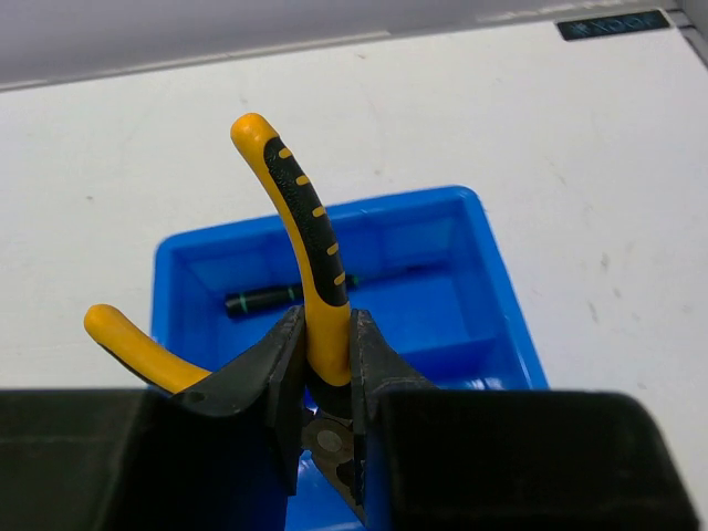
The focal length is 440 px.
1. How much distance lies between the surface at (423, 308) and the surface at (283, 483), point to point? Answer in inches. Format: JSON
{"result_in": 9.6}
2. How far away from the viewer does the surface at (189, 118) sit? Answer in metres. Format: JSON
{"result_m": 0.434}
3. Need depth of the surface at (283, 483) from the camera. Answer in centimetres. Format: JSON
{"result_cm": 8.6}
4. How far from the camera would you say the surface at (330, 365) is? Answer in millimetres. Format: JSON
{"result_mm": 126}
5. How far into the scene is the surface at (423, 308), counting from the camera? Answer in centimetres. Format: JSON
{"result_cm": 31.8}
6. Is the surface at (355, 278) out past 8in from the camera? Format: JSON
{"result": true}
